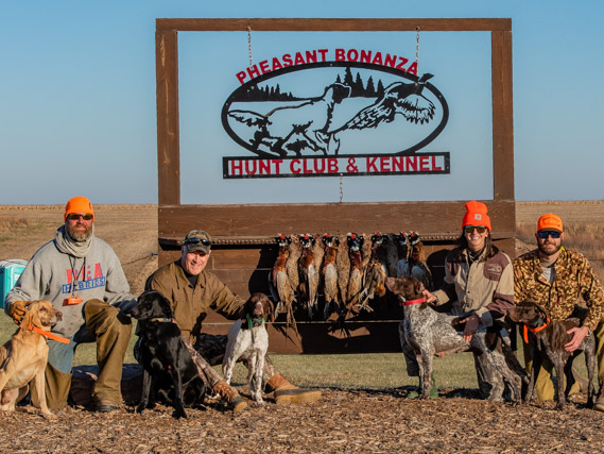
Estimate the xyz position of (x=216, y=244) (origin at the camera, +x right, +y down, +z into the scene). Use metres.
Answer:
(-0.97, 0.19, 9.31)

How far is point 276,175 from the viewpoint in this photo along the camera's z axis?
30.7 feet

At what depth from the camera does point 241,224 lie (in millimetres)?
9347

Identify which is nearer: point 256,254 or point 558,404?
point 558,404

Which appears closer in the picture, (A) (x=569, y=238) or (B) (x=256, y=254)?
(B) (x=256, y=254)

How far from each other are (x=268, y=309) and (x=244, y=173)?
95.6 inches

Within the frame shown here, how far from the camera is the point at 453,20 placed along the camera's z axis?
937cm

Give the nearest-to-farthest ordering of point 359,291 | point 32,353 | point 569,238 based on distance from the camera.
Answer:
point 32,353 < point 359,291 < point 569,238

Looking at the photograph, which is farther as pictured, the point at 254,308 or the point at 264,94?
the point at 264,94

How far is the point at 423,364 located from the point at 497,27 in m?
4.13

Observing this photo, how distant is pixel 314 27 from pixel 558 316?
162 inches

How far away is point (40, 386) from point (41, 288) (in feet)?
3.55

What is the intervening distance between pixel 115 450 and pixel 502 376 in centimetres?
357

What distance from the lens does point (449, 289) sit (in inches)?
322

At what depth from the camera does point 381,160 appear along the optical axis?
9.34 metres

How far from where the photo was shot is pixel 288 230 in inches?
369

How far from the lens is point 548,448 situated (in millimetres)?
6095

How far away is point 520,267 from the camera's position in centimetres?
791

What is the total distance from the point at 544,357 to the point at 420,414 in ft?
4.21

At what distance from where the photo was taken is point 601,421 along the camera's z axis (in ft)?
22.7

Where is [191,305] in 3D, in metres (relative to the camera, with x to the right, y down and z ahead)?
(-1.06, 0.76, 7.96)

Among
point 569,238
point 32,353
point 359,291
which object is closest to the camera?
point 32,353

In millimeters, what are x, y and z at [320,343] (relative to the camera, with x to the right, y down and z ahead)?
(207, 1337, 9443)
